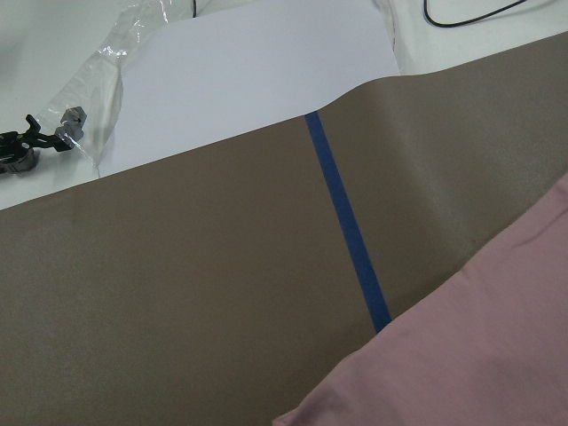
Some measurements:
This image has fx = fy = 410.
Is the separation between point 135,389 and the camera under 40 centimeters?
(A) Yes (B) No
A
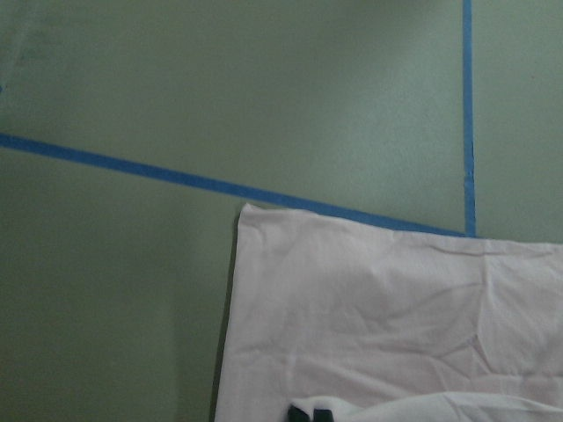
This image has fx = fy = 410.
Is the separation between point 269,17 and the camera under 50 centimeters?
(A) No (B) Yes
B
